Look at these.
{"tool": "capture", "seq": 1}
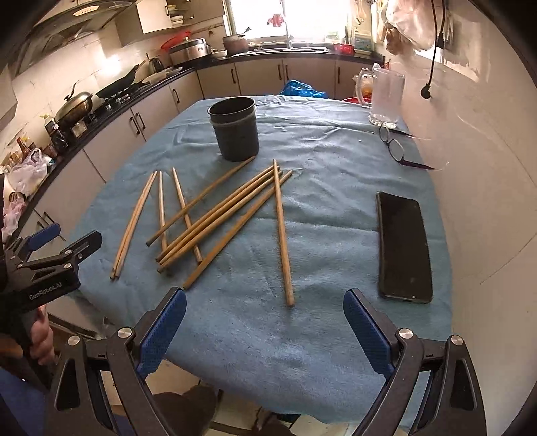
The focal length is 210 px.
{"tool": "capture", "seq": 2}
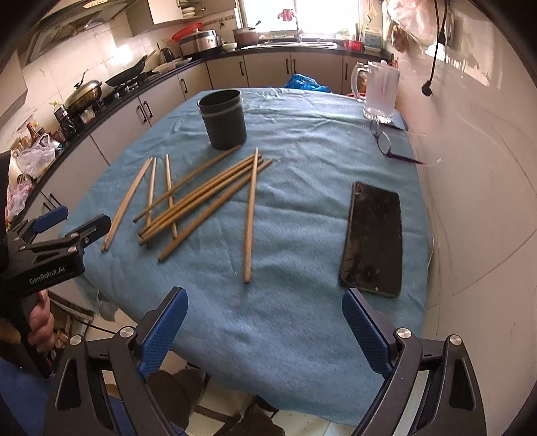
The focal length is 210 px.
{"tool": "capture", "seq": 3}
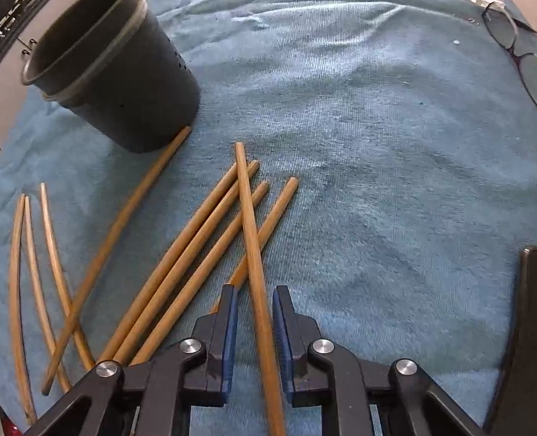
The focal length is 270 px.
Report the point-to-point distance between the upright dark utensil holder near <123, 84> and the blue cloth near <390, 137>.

That's roughly 148 millimeters.

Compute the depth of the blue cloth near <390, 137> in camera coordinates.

I'd say 142 millimeters.

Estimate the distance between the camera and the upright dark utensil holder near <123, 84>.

The camera is 113 millimeters from the upright dark utensil holder near <123, 84>.

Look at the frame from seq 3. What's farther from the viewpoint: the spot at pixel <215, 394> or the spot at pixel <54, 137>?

The spot at pixel <54, 137> is deeper.

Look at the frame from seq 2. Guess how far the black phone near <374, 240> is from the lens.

Close to 226 millimeters.

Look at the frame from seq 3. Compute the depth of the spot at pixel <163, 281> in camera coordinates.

Depth: 139 millimeters.

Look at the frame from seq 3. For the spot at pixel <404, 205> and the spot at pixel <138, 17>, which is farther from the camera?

The spot at pixel <404, 205> is more distant.

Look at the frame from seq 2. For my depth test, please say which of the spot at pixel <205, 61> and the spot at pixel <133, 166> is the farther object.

The more distant is the spot at pixel <205, 61>.

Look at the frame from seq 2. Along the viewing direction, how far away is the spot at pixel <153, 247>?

Depth: 260 millimeters.

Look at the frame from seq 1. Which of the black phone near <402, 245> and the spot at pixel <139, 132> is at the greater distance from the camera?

Looks like the spot at pixel <139, 132>.

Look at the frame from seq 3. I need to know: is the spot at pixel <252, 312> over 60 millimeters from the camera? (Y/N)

Y

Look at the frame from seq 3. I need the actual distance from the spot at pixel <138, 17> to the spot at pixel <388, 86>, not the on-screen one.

151 millimeters or so.

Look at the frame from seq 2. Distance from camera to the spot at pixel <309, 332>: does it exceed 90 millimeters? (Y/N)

Y

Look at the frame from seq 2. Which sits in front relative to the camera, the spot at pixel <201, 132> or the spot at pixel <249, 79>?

The spot at pixel <201, 132> is in front.

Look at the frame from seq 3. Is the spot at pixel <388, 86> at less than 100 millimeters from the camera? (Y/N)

N

